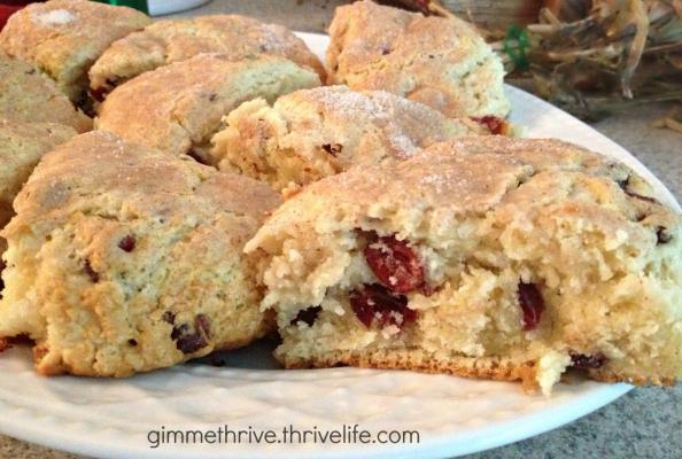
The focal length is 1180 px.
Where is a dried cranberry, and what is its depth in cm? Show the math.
Position in the image: (381, 306)
Edge pixels: (350, 296), (416, 317)
Apparent size = sqrt((416 - 350)^2 + (317 - 296)^2) = 69 px
Physical size: about 1.7 cm
Distance = focal length * physical size / apparent size = 1180 * 1.7 / 69 = 29.1 cm
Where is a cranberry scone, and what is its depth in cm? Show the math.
Position in the image: (328, 134)
Edge pixels: (214, 146), (482, 125)
Apparent size = sqrt((482 - 214)^2 + (146 - 125)^2) = 269 px
Physical size: about 7.6 cm
Distance = focal length * physical size / apparent size = 1180 * 7.6 / 269 = 33.3 cm
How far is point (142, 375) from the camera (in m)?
0.279
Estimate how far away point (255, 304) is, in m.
0.288
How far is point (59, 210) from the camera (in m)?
0.285
